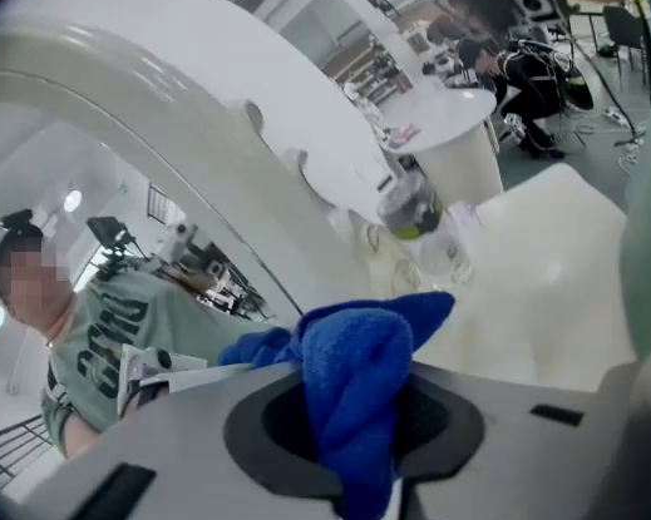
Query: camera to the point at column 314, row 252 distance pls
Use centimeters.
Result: 13.0 centimeters
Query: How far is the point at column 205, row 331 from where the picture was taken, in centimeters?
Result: 39.8 centimeters
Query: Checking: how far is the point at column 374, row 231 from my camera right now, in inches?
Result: 9.0 inches
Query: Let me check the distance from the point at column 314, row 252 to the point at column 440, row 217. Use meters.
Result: 0.122 meters
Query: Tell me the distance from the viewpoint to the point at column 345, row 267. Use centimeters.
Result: 14.1 centimeters
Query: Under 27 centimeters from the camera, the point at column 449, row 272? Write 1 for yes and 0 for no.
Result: 1
